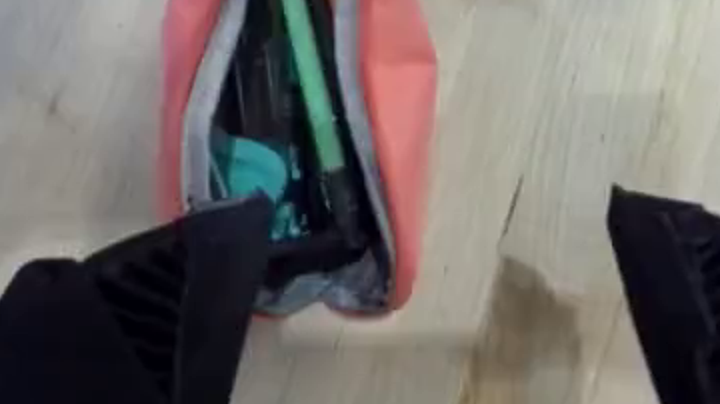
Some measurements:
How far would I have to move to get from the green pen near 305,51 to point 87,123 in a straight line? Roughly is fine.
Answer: Roughly 10 cm.
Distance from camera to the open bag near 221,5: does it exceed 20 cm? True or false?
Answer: True.
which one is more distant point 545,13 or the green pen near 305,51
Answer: Point 545,13.
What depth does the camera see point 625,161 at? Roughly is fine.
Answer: Roughly 35 cm.
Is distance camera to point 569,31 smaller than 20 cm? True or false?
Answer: False.
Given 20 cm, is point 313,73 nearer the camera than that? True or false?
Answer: False.
